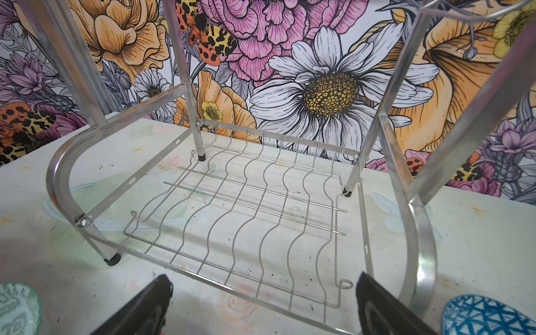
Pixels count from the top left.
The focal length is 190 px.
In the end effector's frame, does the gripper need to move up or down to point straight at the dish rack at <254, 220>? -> down
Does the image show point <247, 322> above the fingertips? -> no
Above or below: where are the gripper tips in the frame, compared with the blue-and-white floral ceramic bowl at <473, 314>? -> above
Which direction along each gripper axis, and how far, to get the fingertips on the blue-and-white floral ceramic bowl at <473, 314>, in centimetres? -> right 22.4, down 12.1 and forward 5.1
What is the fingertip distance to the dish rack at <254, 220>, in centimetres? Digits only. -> 21.8
